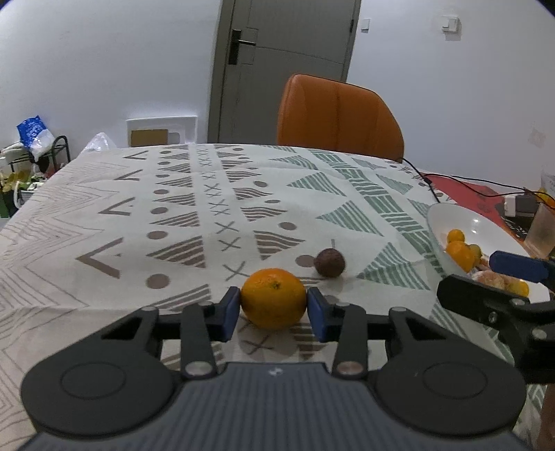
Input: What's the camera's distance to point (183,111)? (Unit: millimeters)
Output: The depth is 1401 millimeters.
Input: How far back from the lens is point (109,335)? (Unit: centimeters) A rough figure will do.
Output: Close to 7 centimeters.
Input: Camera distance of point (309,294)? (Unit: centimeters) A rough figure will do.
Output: Approximately 14 centimeters.
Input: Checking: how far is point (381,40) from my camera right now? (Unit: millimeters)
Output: About 1098 millimeters.
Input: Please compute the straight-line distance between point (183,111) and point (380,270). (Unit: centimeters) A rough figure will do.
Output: Around 156 centimeters.
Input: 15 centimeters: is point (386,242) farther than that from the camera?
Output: yes
